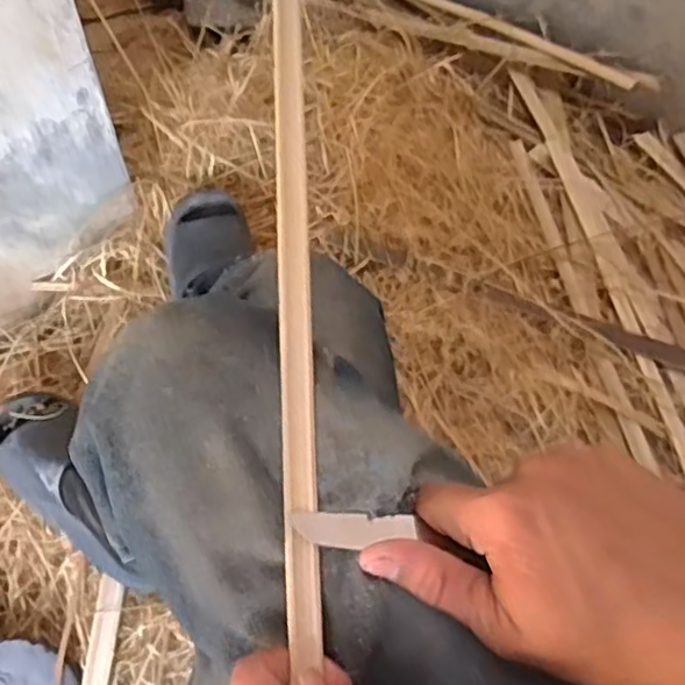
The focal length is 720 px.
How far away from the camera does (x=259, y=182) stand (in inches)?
41.11

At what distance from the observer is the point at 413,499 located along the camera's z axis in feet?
1.072

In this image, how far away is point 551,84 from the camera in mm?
1131

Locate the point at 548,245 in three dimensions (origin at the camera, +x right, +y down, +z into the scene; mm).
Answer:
(280, -133, 1003)

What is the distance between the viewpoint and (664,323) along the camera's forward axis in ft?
3.134

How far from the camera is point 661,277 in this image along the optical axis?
0.989 m

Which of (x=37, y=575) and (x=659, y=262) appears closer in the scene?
(x=37, y=575)

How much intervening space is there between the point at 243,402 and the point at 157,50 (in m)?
1.130

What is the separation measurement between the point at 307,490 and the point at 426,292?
0.668m

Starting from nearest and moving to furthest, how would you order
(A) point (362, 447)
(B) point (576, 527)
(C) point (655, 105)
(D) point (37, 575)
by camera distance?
(B) point (576, 527), (A) point (362, 447), (D) point (37, 575), (C) point (655, 105)

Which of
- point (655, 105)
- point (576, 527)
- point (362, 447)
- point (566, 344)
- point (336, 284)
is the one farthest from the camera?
point (655, 105)

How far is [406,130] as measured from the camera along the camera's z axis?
3.455 ft

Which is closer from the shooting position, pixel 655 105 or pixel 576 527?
pixel 576 527

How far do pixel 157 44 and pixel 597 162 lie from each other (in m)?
0.773

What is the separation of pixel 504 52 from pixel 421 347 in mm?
513

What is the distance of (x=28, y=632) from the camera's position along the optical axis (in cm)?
78.3

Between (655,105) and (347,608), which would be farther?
(655,105)

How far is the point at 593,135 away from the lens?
1.098 metres

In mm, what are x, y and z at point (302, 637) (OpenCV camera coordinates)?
(-17, 118, 290)

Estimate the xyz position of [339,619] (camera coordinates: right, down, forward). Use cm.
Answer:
(-0.2, 11.6, 30.4)

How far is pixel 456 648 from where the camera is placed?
31.5cm

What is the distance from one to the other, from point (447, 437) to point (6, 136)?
24.31 inches

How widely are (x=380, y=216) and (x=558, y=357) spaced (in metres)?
0.306
